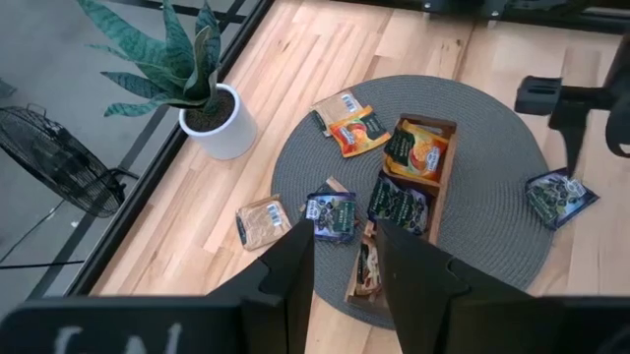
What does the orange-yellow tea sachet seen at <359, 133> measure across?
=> 6.9 centimeters
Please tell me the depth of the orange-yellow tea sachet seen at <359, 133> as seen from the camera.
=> 47.4 centimeters
